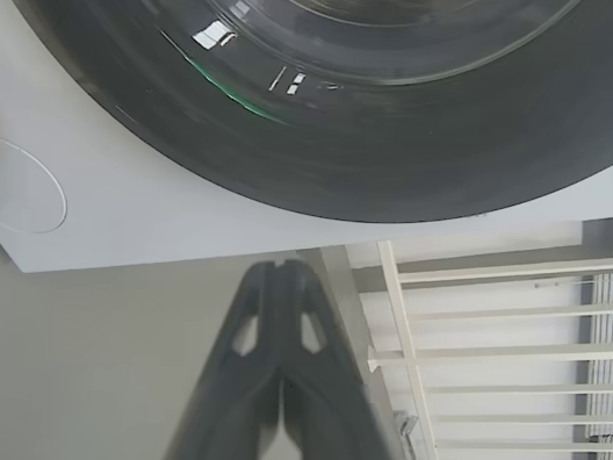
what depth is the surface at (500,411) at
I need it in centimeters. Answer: 178.3 cm
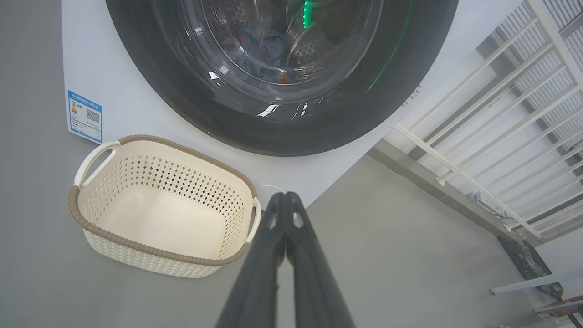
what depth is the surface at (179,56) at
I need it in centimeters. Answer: 34.7 cm
